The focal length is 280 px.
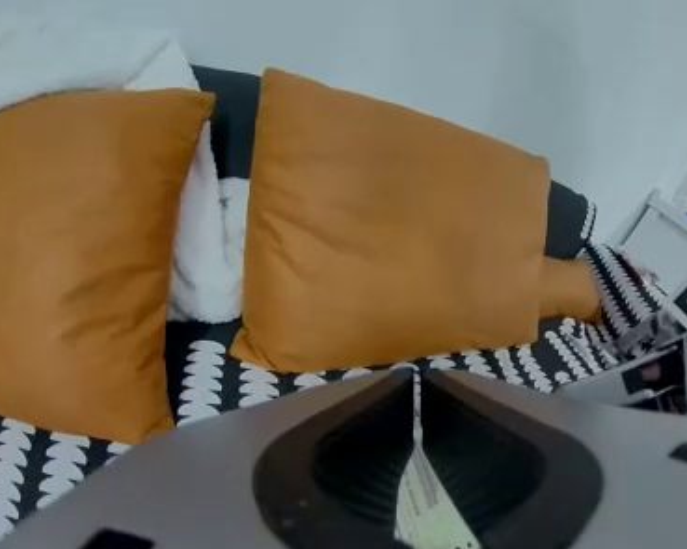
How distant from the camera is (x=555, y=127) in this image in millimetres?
483

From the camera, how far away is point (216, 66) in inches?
14.77

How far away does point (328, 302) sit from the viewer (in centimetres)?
33.5

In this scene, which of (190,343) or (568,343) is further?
(568,343)

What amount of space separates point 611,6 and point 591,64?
6.35 inches

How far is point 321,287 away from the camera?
33.3cm

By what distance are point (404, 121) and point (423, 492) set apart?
0.443m

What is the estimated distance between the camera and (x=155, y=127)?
26.7 cm

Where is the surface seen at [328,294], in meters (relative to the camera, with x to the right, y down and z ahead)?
(-0.018, 0.024, 0.334)

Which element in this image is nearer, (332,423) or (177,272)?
(332,423)

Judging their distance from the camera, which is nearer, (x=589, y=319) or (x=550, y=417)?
(x=550, y=417)

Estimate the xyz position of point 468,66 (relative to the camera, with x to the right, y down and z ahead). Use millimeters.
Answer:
(218, -389, 401)

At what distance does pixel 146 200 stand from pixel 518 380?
565 mm

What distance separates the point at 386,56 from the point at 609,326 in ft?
2.716

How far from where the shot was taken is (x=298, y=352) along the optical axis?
1.139ft

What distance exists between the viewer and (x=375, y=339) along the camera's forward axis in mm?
355

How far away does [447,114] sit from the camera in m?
0.462

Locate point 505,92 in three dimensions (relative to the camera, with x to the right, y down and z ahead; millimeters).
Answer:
(316, -371, 433)

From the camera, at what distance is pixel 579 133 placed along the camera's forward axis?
492 mm

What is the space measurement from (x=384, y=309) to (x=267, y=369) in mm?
165

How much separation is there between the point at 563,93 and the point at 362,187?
56.0cm
